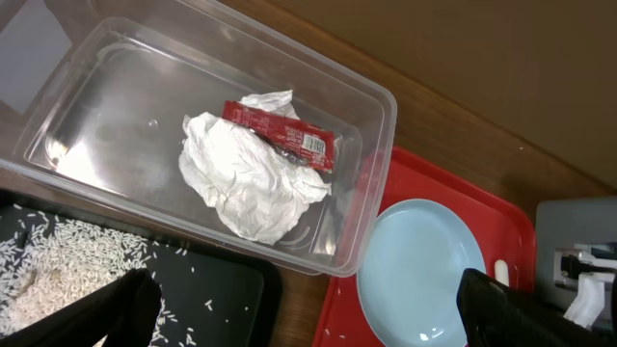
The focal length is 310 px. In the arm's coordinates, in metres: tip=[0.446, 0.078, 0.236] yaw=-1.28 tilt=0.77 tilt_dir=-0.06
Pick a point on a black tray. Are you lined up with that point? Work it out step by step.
Black tray: at (234, 279)
Going straight down, the gripper lands at: (230, 264)
Offset right in the image: about 0.005 m
Offset up in the image: about -0.014 m
Image right, in the arm's axes = (cos(yaw), sin(yaw)) = (cos(-1.28), sin(-1.28)) = (0.287, -0.958)
Image up, in the arm's axes = (-sin(yaw), cos(yaw)) = (0.958, 0.287)
Move = offset right * image right + offset up * image up = 0.005 * (0.287, -0.958) + (-0.014) * (0.958, 0.287) = (-0.012, -0.009) m
Goal = tip + move = (0.446, 0.078) + (-0.012, -0.009) = (0.434, 0.069) m
Distance to move = sqrt((-0.012)^2 + (-0.009)^2) = 0.015 m
Lined up (within 0.02 m)? 0.015 < 0.02, so yes
